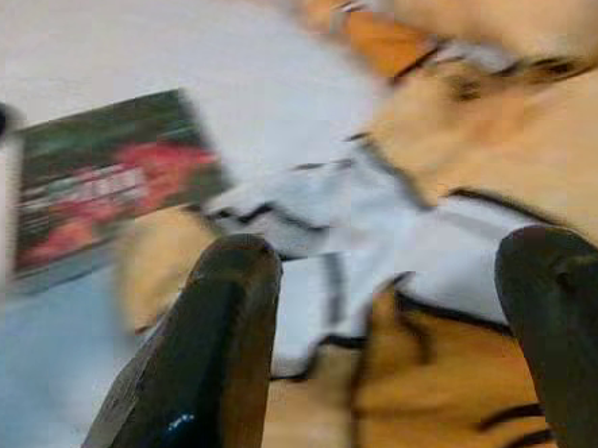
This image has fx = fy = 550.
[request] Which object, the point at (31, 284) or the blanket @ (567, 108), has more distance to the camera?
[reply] point at (31, 284)
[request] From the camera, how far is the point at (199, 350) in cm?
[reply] 6.6
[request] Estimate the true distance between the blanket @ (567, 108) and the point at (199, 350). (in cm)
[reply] 24.1
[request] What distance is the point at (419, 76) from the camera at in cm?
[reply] 36.1
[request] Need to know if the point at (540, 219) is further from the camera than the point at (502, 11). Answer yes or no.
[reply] no
